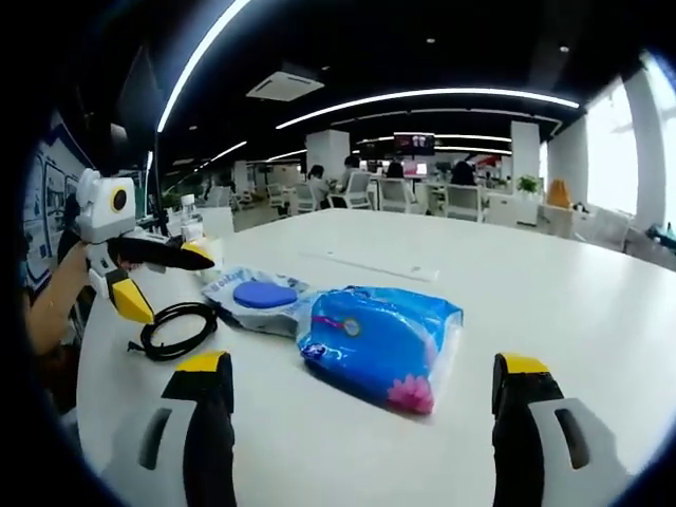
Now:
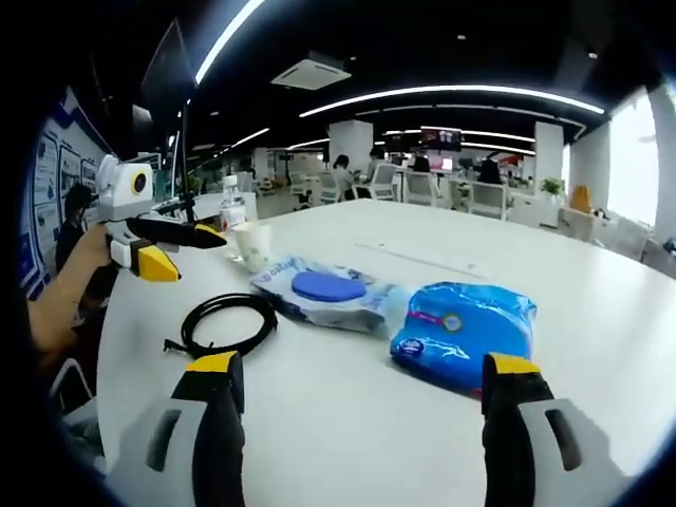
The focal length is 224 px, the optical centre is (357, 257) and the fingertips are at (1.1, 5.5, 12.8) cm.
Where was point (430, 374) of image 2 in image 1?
[332, 376]
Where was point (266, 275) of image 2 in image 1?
[214, 285]
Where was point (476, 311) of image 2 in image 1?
[374, 315]
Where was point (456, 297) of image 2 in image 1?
[355, 301]
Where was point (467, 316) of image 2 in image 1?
[365, 320]
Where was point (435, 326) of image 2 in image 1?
[338, 331]
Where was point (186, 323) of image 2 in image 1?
[145, 329]
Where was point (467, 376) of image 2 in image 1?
[366, 379]
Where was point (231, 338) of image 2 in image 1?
[176, 339]
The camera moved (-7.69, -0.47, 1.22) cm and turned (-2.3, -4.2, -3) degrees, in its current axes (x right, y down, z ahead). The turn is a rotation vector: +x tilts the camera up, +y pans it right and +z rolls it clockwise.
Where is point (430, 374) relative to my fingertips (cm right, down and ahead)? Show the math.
Same point in image 1: (332, 376)
Lens distortion: too large to triangulate
Estimated depth: about 17.2 cm
Right of the camera: about 6.4 cm
Down from the camera: about 10.4 cm
Offset = (right, down, depth) - fingertips = (6.4, 10.4, 17.2) - (1.1, 5.5, 12.8) = (5.3, 4.9, 4.4) cm
Between the fingers? no
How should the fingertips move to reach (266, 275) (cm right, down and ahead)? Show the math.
Same point in image 1: (214, 285)
Lens distortion: too large to triangulate
Estimated depth: about 32.9 cm
Right of the camera: about -14.2 cm
Down from the camera: about 2.8 cm
Offset = (right, down, depth) - fingertips = (-14.2, 2.8, 32.9) - (1.1, 5.5, 12.8) = (-15.3, -2.7, 20.1) cm
Between the fingers? no
